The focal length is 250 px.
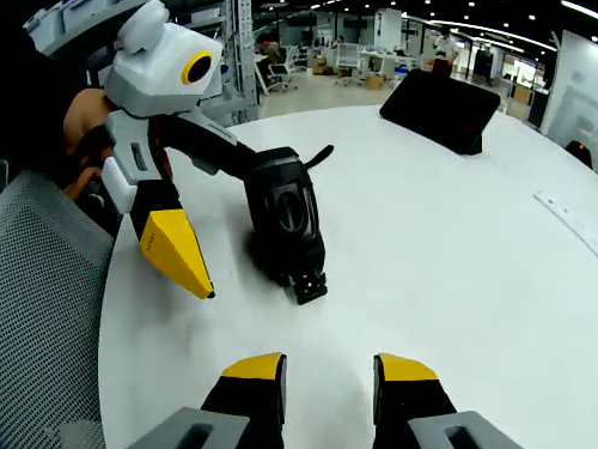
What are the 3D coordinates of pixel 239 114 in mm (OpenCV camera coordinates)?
(-285, -507, 1080)

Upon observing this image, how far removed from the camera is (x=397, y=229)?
231 mm

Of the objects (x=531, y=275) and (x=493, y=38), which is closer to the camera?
(x=531, y=275)

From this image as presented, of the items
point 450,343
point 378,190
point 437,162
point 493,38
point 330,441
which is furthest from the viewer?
point 493,38

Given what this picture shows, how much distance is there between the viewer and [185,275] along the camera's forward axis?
4.36 inches

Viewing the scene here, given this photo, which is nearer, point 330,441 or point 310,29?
point 330,441

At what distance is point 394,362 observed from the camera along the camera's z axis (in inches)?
3.45

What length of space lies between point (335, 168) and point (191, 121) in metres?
0.199

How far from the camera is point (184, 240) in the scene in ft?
0.371

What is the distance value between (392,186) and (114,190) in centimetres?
28.0

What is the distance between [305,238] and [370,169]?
0.630 feet

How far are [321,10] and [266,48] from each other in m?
2.031

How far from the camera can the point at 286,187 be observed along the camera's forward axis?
17.7 cm

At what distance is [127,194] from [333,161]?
0.288 meters

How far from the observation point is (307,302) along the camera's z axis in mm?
186

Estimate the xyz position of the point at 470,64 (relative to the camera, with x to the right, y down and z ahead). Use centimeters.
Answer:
(385.6, -384.4, 403.1)

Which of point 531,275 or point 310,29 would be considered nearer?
point 531,275

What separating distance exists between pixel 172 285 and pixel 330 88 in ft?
13.538

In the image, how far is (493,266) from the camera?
7.15 inches

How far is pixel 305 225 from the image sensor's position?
17.6 centimetres

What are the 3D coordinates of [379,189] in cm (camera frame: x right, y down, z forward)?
(9.4, -4.1, 28.5)

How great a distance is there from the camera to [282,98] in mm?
3305

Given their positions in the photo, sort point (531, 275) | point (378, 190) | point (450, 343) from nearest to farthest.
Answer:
point (450, 343) → point (531, 275) → point (378, 190)
